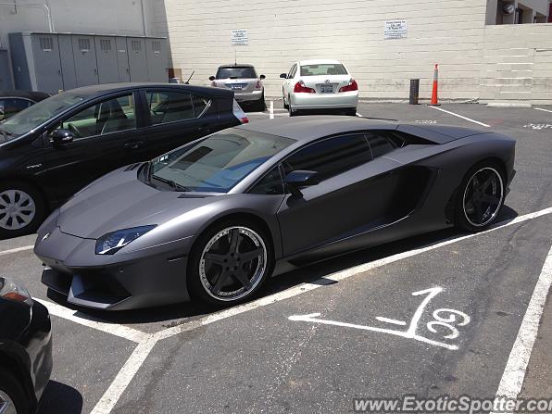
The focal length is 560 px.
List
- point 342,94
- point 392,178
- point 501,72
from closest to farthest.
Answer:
1. point 392,178
2. point 342,94
3. point 501,72

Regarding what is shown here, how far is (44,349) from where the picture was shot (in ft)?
8.70

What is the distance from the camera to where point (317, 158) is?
4509 mm

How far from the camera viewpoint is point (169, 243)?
3689mm

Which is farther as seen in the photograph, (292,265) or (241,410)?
(292,265)

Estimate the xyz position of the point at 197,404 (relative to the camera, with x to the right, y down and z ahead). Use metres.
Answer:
(-0.40, 1.02, 2.91)

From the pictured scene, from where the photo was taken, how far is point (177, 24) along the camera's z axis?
23.2 m

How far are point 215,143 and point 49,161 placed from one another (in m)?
2.08

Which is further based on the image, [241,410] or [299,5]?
[299,5]

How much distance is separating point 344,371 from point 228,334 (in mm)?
834

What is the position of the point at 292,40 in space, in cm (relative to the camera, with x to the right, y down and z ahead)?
(60, -621, 2100)

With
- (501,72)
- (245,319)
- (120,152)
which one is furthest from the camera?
(501,72)

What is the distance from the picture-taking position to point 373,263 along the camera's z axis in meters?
4.71

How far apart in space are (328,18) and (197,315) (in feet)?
59.2

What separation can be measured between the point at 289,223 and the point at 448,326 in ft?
4.36

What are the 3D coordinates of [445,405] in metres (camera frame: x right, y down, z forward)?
(0.87, 1.01, 2.86)

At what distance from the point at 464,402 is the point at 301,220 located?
1.81 m

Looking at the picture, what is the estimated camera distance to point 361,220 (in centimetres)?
462

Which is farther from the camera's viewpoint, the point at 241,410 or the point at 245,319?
the point at 245,319

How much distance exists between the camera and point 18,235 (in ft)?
19.4

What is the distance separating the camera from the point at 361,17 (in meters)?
19.6

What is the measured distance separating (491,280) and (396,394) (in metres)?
1.78

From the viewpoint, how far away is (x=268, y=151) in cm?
445
